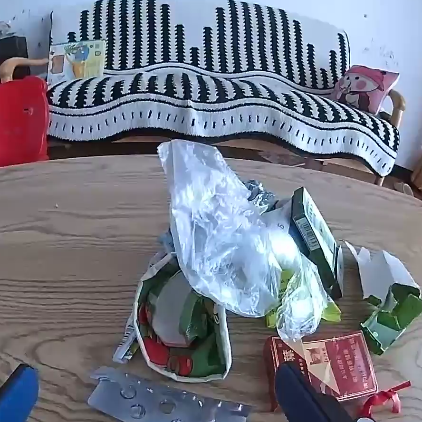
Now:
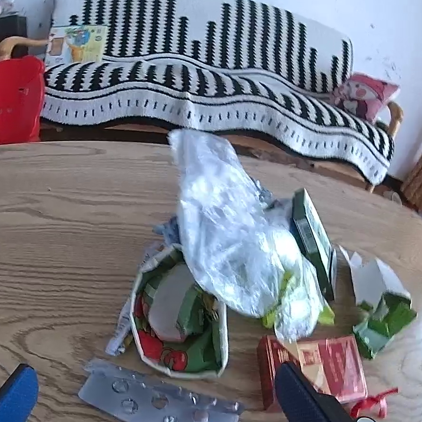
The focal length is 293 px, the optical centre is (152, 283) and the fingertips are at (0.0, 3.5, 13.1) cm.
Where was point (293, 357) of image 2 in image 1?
[299, 356]
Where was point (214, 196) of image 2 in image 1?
[204, 203]
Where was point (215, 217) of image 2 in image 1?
[205, 223]
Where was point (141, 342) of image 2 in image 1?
[147, 349]
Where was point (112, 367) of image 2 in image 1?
[120, 374]
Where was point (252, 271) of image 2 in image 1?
[250, 273]
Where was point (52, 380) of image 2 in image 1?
[63, 389]
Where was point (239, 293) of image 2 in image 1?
[237, 296]
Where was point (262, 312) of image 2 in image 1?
[263, 313]
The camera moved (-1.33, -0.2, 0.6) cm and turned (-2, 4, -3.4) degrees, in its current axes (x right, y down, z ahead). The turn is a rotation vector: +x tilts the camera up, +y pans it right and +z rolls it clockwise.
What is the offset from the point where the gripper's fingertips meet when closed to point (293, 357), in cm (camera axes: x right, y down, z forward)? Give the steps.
In image 1: (299, 356)
Lens distortion: large, but it has little effect on this depth
Corrected for the turn = (299, 356) rotated by (2, -4, 3.4) degrees = (269, 351)
Parallax in x = 269 − 293 = -24 px
Pixels from centre = 269 − 152 = 117 px
Depth = (focal length × move right − pixels from centre × move ahead) ÷ parallax = (293 × (-1.33) − 117 × 0.6) ÷ (-24) = (-389.69 − 70.2) ÷ (-24) = -459.89 ÷ (-24) = 19.2 cm
Right of the camera ≈ 10.3 cm
Down from the camera ≈ 5.4 cm
Offset = (right, down, depth) − fingertips = (10.3, 5.4, 19.2) − (0.0, 3.5, 13.1) = (10.3, 1.9, 6.1) cm
If I closed now, would that point be between the fingertips? no
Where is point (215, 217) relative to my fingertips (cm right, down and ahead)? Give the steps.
In image 1: (205, 223)
Lens distortion: small
Corrected for the turn = (205, 223) rotated by (2, -4, 3.4) degrees = (188, 216)
Parallax in x = 188 − 215 = -27 px
Pixels from centre = 188 − 152 = 36 px
Depth = (focal length × move right − pixels from centre × move ahead) ÷ parallax = (293 × (-1.33) − 36 × 0.6) ÷ (-27) = (-389.69 − 21.6) ÷ (-27) = -411.29 ÷ (-27) = 15.2 cm
Right of the camera ≈ 3.4 cm
Down from the camera ≈ -3.6 cm
Offset = (right, down, depth) − fingertips = (3.4, -3.6, 15.2) − (0.0, 3.5, 13.1) = (3.4, -7.1, 2.1) cm
If I closed now, would that point be between the fingertips? no
